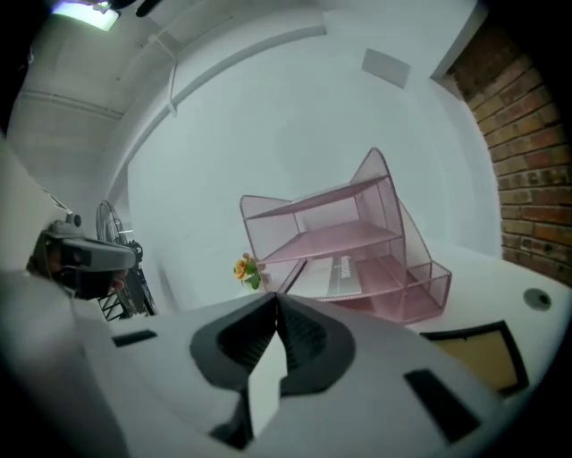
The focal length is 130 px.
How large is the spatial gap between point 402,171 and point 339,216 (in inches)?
12.95

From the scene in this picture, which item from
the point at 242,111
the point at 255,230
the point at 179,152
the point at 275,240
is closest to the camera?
the point at 255,230

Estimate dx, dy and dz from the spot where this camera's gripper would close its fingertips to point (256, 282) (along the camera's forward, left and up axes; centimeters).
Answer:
(24.5, 6.2, -9.3)

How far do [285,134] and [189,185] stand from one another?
2.024 feet

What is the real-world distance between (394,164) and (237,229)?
29.35 inches

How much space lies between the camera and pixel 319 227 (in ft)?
1.653

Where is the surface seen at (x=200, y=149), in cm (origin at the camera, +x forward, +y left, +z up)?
(64.9, 47.4, 46.1)

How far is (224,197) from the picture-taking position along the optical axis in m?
0.638

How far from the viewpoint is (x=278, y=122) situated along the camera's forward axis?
0.515 m

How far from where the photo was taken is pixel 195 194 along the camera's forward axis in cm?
69.4

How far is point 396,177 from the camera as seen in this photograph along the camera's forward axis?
41.4cm

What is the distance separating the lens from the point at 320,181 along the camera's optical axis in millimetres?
502

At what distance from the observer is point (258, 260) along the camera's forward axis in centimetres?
23.3

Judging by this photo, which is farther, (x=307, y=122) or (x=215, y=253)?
(x=215, y=253)

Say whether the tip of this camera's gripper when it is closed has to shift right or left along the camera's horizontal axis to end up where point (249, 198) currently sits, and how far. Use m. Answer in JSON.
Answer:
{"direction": "left", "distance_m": 0.056}

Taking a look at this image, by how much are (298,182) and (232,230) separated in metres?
0.390

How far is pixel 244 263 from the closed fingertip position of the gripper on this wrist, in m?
0.298

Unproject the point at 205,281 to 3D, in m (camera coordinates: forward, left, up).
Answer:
(0.761, 0.492, -0.334)

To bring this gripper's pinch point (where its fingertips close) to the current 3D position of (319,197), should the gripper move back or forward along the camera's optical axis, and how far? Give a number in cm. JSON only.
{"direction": "forward", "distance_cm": 6.3}

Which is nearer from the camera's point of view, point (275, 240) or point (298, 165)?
point (275, 240)

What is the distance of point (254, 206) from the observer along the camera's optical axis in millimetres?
260

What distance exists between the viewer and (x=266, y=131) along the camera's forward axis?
53.6 centimetres

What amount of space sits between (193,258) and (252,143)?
754mm

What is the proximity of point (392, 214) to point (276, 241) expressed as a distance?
236 mm

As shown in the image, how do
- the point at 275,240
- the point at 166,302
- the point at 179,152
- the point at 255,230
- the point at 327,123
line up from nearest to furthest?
1. the point at 255,230
2. the point at 275,240
3. the point at 327,123
4. the point at 179,152
5. the point at 166,302

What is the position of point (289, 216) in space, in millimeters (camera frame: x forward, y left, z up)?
(449, -23, 41)

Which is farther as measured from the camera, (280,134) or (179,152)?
(179,152)
